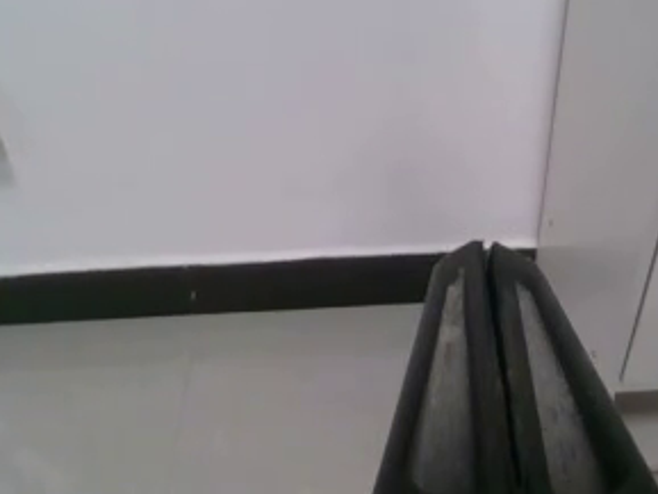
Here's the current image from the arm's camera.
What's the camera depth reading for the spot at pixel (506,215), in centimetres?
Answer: 66.2 centimetres
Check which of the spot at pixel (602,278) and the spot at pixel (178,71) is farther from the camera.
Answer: The spot at pixel (178,71)
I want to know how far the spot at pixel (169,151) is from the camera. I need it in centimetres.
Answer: 62.1 centimetres
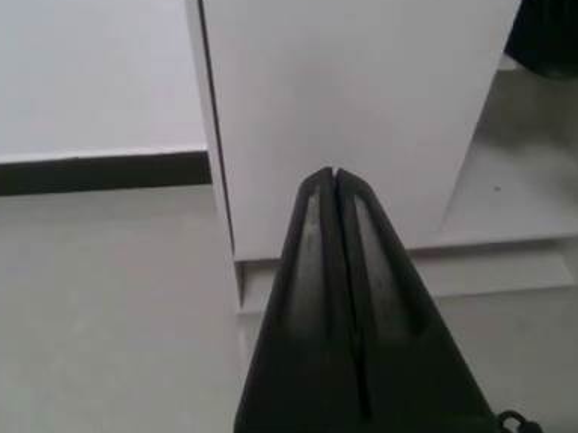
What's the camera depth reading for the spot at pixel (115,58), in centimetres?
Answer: 54.4 centimetres
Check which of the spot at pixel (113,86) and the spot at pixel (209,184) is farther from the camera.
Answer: The spot at pixel (209,184)
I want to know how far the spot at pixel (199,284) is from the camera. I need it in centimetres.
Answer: 59.4 centimetres
